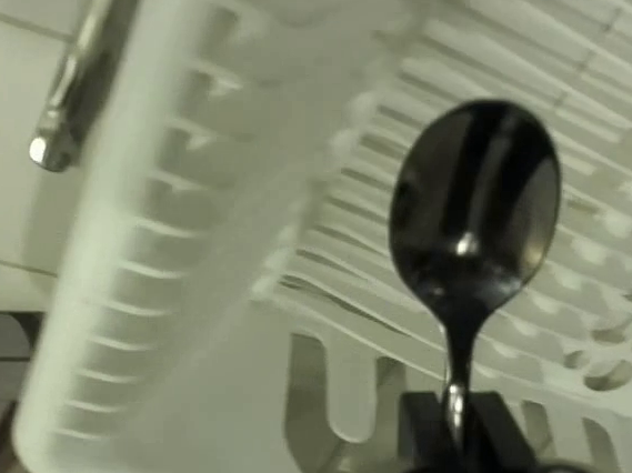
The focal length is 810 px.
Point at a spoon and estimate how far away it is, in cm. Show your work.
Position in the image: (475, 203)
Opposite edges: (389, 236), (518, 291)
Apparent size = sqrt((518 - 389)^2 + (291 - 236)^2) = 140 px
Actual size: about 2.8 cm
Distance = focal length * actual size / apparent size = 810 * 2.8 / 140 = 16.2 cm
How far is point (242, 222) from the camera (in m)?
0.249
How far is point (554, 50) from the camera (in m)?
0.293
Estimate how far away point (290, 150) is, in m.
0.254
